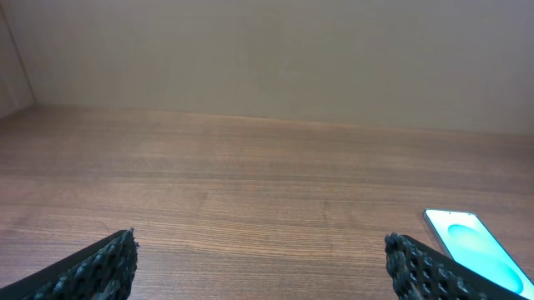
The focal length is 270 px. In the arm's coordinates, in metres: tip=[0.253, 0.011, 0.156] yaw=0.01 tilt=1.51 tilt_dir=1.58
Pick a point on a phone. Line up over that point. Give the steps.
Phone: at (470, 244)
Where the gripper would land: below the picture
Gap right in the picture ≈ 0.256 m
Gap up in the picture ≈ 0.157 m
Picture right, in the arm's axes = (cos(yaw), sin(yaw)) = (cos(0.01), sin(0.01)) = (1.000, 0.010)
Picture up, in the arm's axes = (-sin(yaw), cos(yaw)) = (-0.010, 1.000)
Move = gap right · picture right + gap up · picture up = 0.256 · (1.000, 0.010) + 0.157 · (-0.010, 1.000) = (0.254, 0.160) m
New position = tip + move = (0.253, 0.011) + (0.254, 0.160) = (0.507, 0.171) m
Length of the move = √(0.254² + 0.160²) = 0.300 m
Already lined up (within 0.02 m)? 0.300 ≥ 0.02, so no
